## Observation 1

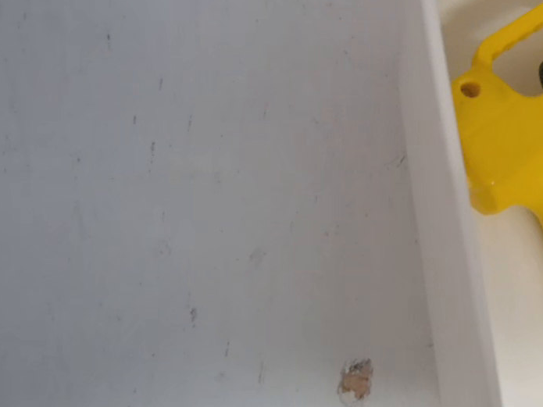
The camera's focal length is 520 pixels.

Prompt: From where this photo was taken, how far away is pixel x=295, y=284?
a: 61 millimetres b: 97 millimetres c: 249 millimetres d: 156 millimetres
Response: d

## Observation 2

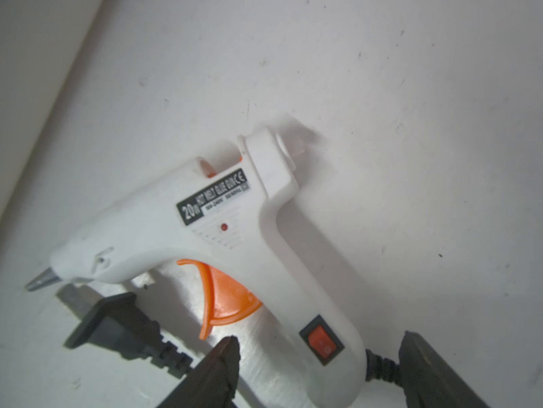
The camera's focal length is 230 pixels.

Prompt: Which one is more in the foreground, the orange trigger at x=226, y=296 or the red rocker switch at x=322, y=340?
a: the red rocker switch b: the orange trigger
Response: a

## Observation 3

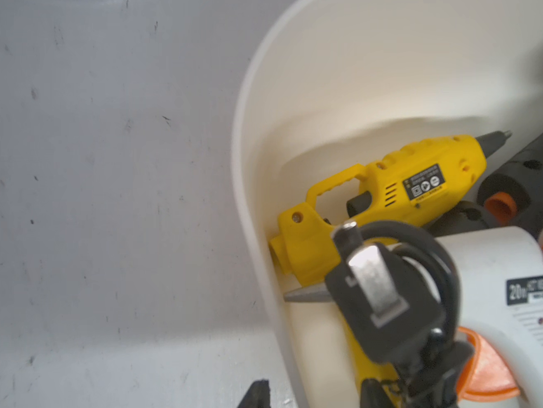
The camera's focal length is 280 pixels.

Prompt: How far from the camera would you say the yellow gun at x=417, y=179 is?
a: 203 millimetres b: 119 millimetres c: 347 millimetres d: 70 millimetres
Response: b

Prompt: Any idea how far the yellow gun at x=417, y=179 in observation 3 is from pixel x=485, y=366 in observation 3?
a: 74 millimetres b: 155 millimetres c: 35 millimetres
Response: a

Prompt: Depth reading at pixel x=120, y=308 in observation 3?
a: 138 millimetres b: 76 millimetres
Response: a

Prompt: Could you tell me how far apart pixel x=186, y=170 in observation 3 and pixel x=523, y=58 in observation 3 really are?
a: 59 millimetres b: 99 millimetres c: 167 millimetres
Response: c

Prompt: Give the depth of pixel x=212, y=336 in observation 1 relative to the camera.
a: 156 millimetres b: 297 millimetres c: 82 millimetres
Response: a

